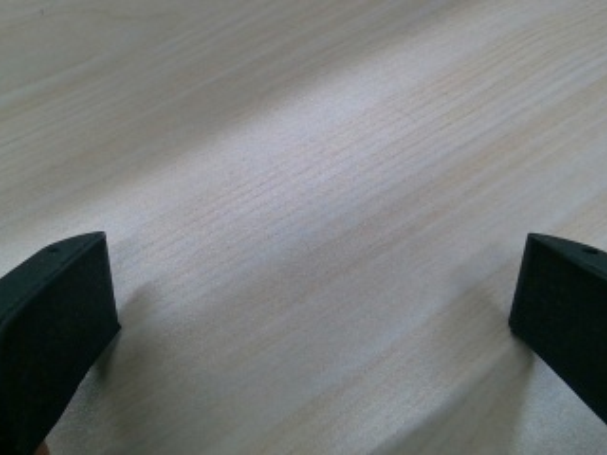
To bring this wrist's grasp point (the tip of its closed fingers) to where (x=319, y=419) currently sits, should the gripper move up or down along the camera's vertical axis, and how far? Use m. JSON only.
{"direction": "down", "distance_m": 0.036}

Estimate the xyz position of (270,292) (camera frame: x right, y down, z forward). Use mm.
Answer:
(-9, 17, 105)

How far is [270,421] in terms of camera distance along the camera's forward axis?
0.092 meters

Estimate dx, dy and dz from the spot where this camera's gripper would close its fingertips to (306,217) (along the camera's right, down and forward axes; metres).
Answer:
(-0.001, -0.010, 0.001)

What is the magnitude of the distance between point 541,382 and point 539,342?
22 millimetres

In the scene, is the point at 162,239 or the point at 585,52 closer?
the point at 162,239

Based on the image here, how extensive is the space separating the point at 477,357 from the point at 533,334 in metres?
0.018

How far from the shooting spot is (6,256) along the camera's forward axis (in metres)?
0.103

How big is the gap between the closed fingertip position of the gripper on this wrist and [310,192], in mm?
18

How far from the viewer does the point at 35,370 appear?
61mm

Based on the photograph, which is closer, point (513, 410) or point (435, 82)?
point (513, 410)

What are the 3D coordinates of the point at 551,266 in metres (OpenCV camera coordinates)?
(0.046, 0.007, 0.080)

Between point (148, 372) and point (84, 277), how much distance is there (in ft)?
0.106

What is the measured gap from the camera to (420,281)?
10.9cm

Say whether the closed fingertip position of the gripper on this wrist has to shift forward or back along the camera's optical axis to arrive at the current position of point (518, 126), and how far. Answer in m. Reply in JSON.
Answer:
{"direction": "forward", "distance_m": 0.019}

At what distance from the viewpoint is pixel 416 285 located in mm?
108

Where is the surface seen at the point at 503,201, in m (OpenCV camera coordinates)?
(0.057, -0.007, 0.121)

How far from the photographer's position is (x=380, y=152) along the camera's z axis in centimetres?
12.5

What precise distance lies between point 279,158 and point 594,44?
120 millimetres

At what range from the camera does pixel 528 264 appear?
0.281ft

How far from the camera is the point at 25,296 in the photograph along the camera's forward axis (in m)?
0.060

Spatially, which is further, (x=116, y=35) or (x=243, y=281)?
(x=116, y=35)

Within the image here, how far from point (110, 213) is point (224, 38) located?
7.4 cm

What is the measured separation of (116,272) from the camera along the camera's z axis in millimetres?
104

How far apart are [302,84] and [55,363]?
10.6cm
